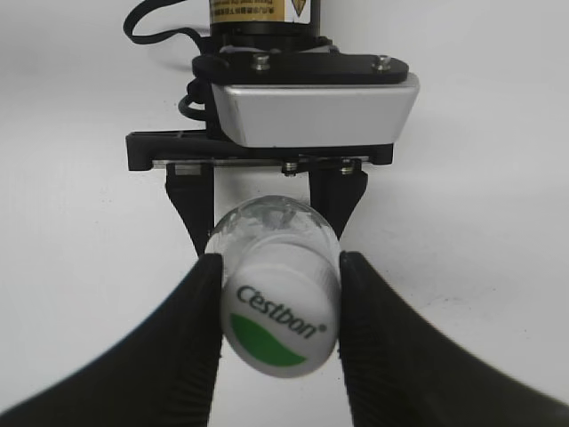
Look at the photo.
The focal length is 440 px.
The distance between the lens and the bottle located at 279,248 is 10.9 cm.
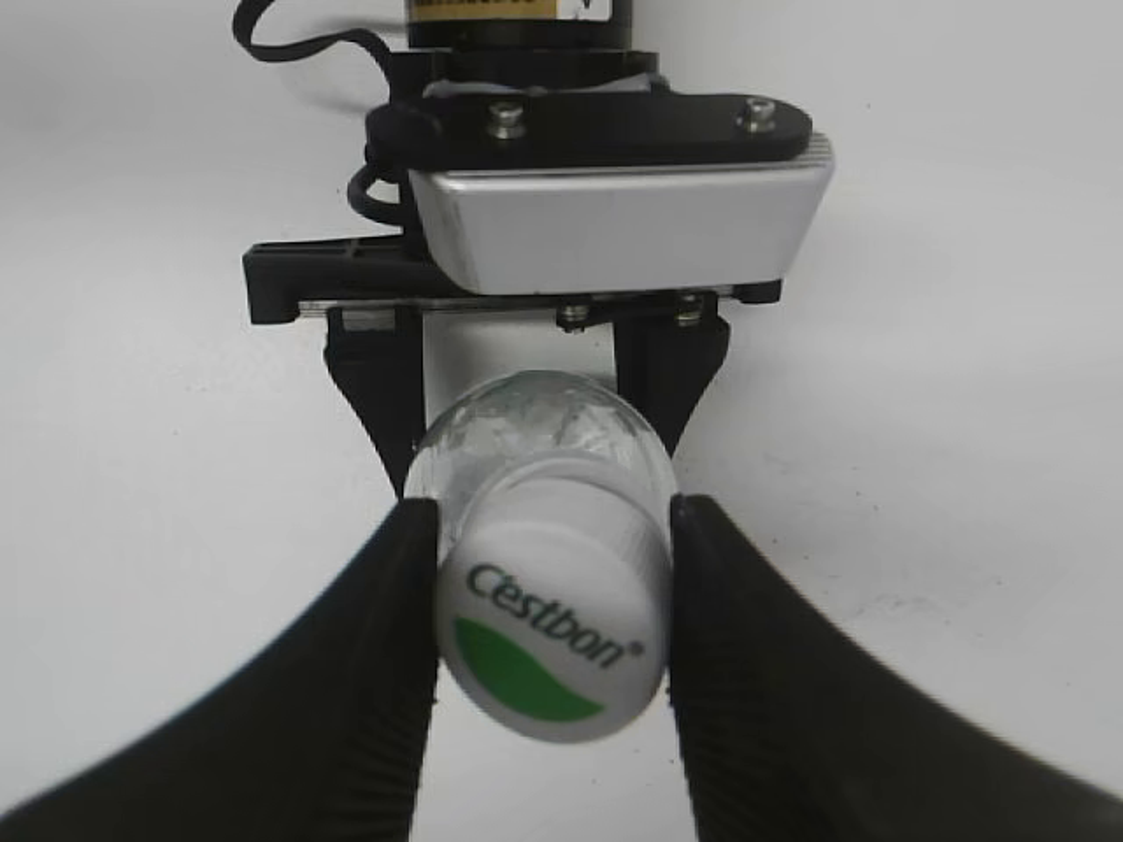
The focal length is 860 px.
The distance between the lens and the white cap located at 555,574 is 10.0 cm.
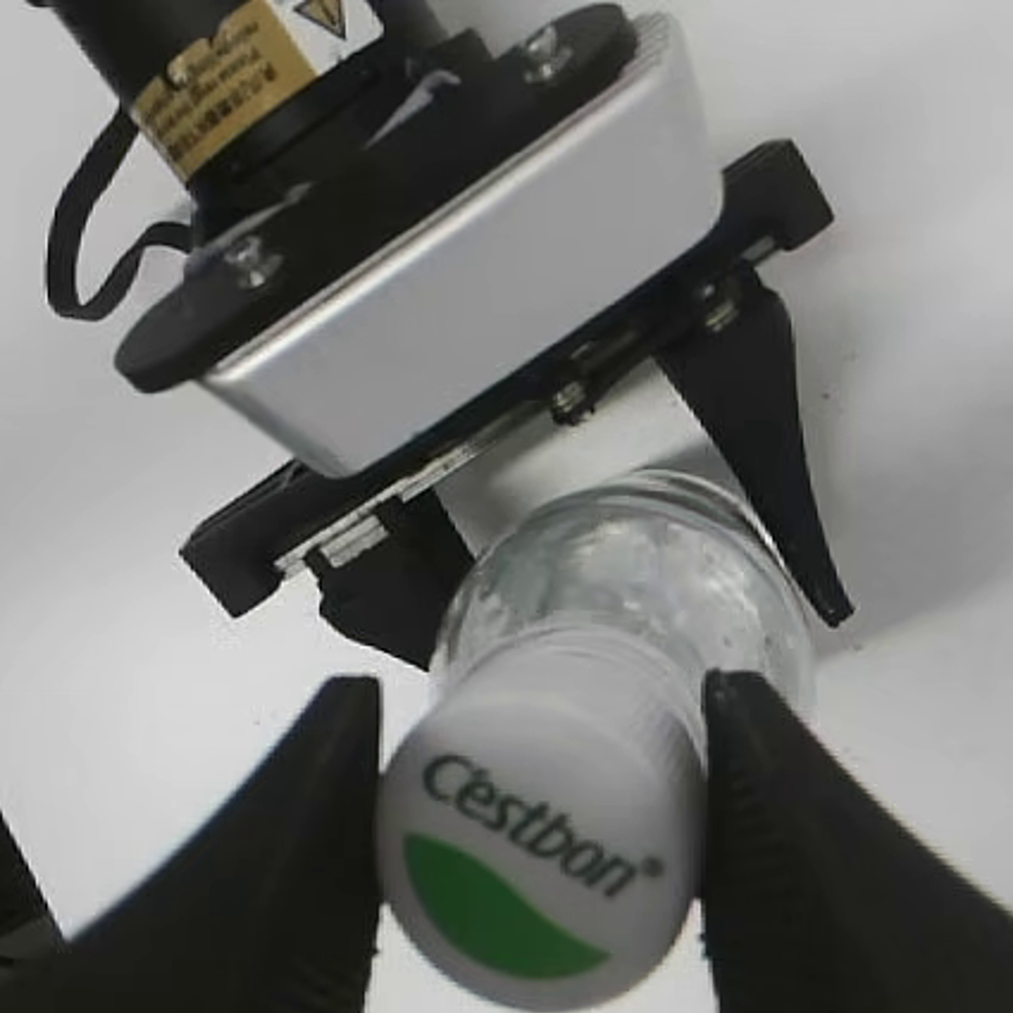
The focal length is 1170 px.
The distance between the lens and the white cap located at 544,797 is 10.2 cm.
